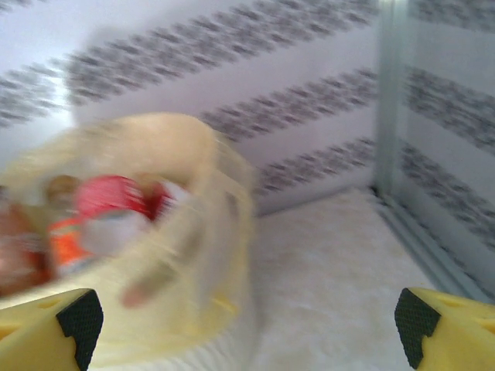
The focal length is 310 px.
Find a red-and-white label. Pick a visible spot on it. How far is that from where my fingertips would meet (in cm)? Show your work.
Where the fingertips would meet: pixel (249, 303), depth ≈ 9.3 cm
Red-and-white label: pixel (105, 193), depth ≈ 26.9 cm
Ahead = object depth - fingertip depth = 26.9 - 9.3 = 17.6 cm
Right of the fingertips ≈ -12.7 cm
Down from the fingertips ≈ -3.1 cm
Straight-line distance = √(ahead² + right² + down²) = √(17.6² + (-12.7)² + (-3.1)²) = 21.9 cm
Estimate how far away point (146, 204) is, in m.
0.29
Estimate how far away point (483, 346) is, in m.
0.06
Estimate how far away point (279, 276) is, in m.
0.50
